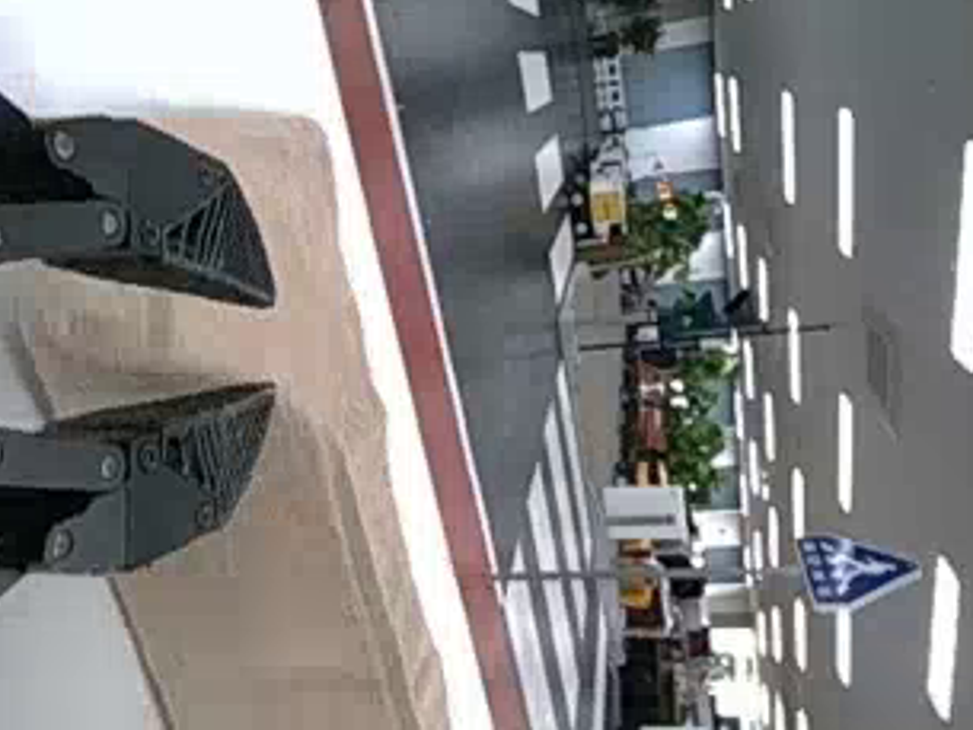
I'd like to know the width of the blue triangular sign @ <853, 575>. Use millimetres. It's about 488 millimetres across.
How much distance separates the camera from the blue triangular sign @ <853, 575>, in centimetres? Somewhere near 307.6 centimetres.
